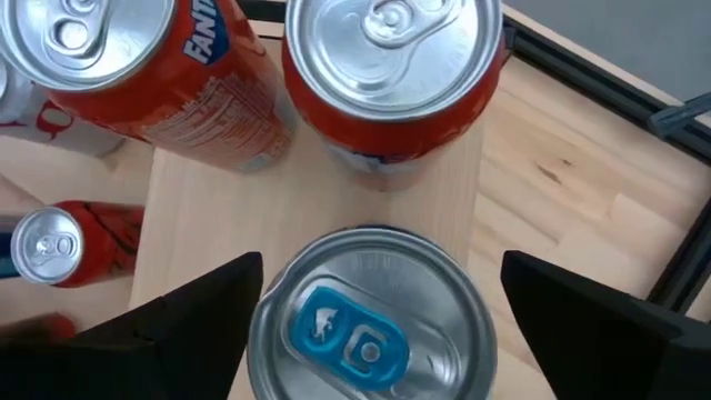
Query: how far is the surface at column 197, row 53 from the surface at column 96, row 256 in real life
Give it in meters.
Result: 0.219 m.
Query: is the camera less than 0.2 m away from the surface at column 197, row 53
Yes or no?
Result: Yes.
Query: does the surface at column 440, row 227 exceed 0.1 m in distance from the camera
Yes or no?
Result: Yes.
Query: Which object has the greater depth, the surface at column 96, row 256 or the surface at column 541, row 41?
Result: The surface at column 541, row 41.
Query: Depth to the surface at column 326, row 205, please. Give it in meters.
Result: 0.211 m.
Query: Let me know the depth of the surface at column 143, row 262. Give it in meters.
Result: 0.219 m.
